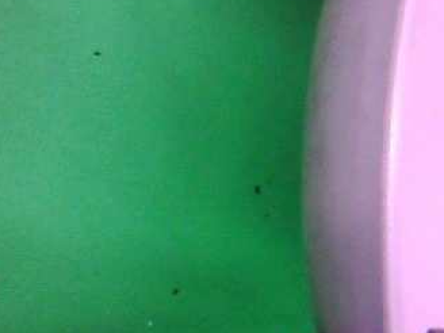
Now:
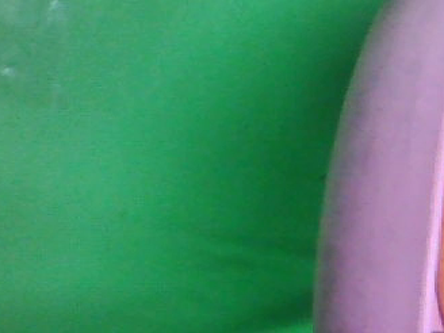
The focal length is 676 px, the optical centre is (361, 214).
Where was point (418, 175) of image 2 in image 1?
moved
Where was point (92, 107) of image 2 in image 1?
out of view
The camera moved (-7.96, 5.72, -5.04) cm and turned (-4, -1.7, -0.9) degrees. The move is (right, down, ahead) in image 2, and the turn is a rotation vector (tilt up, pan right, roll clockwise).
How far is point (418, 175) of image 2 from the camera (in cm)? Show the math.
Same point in image 1: it moved, so can't triangulate
Depth by eye ≈ 11.1 cm
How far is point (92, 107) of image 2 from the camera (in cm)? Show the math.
Same point in image 1: out of view, so can't triangulate
Depth by eye ≈ 18.9 cm
